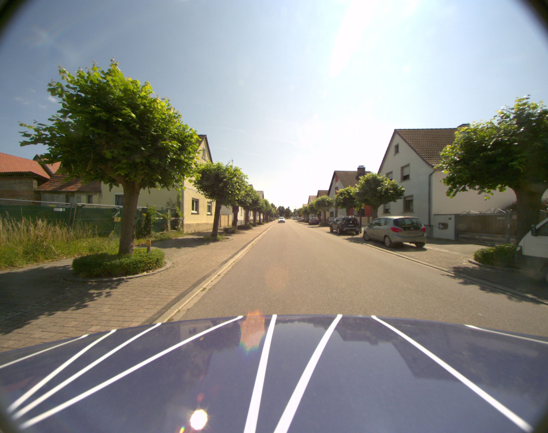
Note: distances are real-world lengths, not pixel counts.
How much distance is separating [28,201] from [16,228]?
15.0 metres

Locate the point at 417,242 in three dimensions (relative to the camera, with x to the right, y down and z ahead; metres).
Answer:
(6.70, 1.12, 9.05)

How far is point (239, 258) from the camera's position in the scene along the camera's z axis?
8.13 m

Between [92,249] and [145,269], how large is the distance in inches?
178

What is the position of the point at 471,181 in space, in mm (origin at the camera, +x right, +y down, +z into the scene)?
(6505, -1214, 6377)

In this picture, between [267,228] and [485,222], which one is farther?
[267,228]

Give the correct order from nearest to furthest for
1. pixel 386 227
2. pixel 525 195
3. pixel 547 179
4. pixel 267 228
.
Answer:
pixel 547 179 → pixel 525 195 → pixel 386 227 → pixel 267 228

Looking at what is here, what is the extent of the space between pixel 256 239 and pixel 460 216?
13.0 metres

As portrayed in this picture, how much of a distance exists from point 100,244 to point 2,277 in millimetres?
2680

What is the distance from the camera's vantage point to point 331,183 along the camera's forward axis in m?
40.0

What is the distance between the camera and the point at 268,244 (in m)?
12.0

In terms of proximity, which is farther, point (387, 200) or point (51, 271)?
point (387, 200)

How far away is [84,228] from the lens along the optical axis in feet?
25.8

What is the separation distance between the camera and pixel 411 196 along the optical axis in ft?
51.3

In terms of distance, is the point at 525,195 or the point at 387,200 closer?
the point at 525,195

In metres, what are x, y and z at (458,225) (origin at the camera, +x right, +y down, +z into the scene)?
(11.12, 0.39, 11.68)

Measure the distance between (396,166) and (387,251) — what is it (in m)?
11.9

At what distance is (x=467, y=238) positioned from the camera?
11.2 meters

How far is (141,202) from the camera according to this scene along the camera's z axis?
1491 cm

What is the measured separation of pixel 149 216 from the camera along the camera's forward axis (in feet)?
35.9

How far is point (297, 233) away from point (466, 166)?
13.5 meters

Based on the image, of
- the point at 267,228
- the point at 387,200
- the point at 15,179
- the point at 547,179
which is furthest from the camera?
the point at 267,228

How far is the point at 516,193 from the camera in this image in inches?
234
